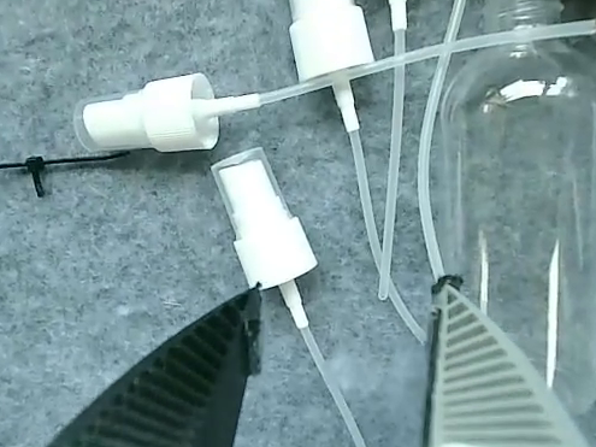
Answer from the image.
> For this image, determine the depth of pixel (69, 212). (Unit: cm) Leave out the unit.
19.3
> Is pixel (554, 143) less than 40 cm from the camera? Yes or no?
Yes.
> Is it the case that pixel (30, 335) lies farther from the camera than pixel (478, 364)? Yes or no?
Yes.
